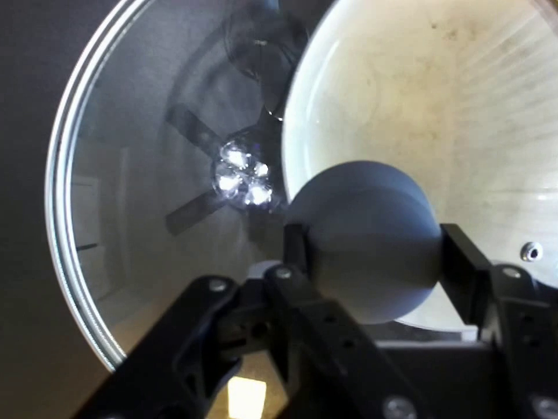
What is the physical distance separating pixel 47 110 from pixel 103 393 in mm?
293

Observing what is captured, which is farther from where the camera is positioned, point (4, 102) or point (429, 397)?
point (4, 102)

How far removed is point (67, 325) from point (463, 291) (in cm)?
34.4

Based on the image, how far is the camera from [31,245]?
0.350 m

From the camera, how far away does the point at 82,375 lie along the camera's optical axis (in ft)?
1.274

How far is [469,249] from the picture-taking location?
142 millimetres

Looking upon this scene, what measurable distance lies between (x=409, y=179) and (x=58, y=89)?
0.266m

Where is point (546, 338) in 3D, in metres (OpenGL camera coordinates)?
(0.056, -0.027, -0.088)

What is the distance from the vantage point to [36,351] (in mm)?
380

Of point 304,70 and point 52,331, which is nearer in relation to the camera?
point 304,70

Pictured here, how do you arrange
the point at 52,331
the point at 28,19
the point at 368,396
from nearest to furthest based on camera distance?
the point at 368,396 < the point at 28,19 < the point at 52,331

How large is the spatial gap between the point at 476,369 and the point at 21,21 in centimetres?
34.6

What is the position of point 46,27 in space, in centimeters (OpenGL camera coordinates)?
(-16.0, 12.6, -30.2)

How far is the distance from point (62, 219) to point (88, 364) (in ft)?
0.795

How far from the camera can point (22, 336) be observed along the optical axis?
1.231 feet

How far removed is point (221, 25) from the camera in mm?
296

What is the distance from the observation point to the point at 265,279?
0.123m

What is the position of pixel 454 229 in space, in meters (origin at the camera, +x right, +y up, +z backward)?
(0.066, -0.007, -0.157)

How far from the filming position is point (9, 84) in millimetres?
313

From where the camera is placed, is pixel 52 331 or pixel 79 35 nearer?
pixel 79 35

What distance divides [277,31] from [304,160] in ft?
0.315

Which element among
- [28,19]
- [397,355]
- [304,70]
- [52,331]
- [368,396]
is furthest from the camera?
[52,331]

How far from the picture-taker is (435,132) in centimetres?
26.4
